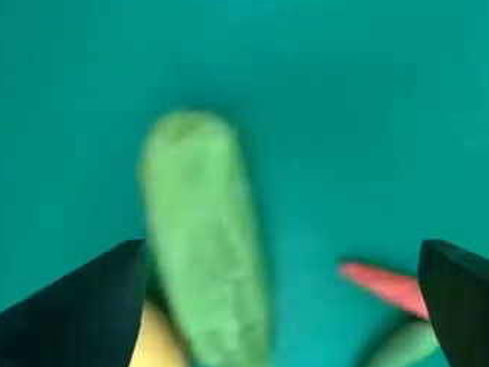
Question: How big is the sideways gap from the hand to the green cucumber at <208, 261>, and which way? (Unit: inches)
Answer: 1.1 inches to the left

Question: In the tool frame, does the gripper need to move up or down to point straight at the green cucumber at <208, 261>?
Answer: Down

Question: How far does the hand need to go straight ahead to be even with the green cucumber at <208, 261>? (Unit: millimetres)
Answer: Approx. 73 millimetres

